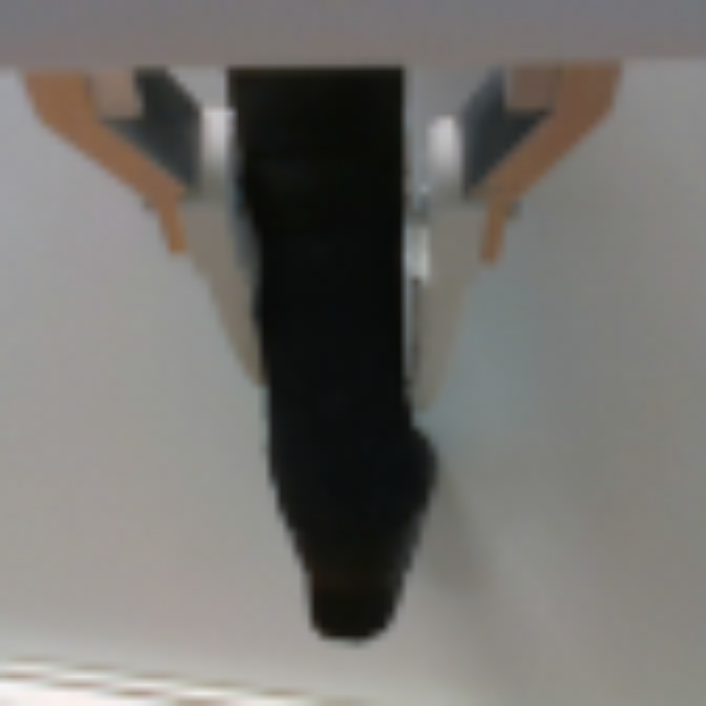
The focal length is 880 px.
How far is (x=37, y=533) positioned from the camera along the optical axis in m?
0.28

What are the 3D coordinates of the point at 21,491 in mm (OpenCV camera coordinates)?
(-105, 43, 275)

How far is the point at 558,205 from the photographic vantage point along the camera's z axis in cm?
21.3

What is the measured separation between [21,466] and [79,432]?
0.085ft

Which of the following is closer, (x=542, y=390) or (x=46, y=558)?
(x=542, y=390)

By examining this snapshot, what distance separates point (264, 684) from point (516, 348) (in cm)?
14.7

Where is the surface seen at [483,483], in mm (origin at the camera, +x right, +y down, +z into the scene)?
(34, 37, 251)

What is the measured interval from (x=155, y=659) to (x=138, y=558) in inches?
1.70

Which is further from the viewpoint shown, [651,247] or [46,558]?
[46,558]

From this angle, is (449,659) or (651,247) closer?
(651,247)

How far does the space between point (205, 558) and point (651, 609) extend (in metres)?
0.13

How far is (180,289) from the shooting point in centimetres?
23.2

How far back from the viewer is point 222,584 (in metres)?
0.28

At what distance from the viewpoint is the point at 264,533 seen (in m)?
0.27

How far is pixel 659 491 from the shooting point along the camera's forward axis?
24.4cm

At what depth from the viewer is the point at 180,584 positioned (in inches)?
11.07

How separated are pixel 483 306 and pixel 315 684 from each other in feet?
0.47

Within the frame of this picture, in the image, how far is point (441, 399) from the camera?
9.46 inches

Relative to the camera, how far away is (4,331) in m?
0.25

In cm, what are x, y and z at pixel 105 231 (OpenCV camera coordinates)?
(-6.6, -3.2, 22.8)

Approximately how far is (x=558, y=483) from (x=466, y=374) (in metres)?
0.04
